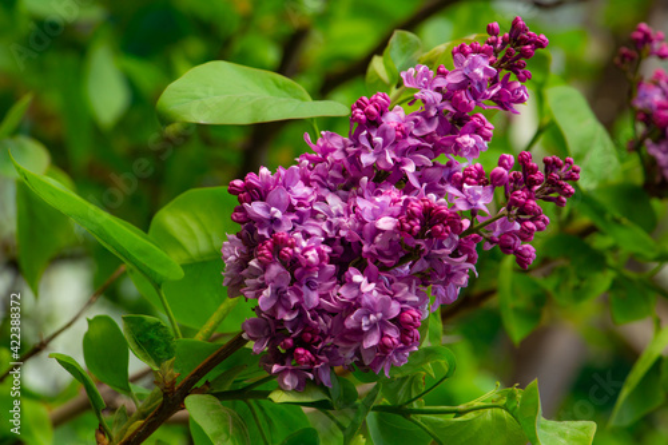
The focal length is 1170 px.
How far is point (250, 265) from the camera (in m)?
0.352
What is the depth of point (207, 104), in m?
0.391
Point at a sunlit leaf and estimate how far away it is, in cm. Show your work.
Location: (239, 96)
Opposite edges: (163, 92), (348, 108)
Size in the image = sqrt((348 - 163)^2 + (108 - 92)^2) = 186 px
True size: about 6.3 cm
Depth = focal length * true size / size in the image = 1170 * 6.3 / 186 = 39.6 cm
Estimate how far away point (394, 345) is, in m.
0.350
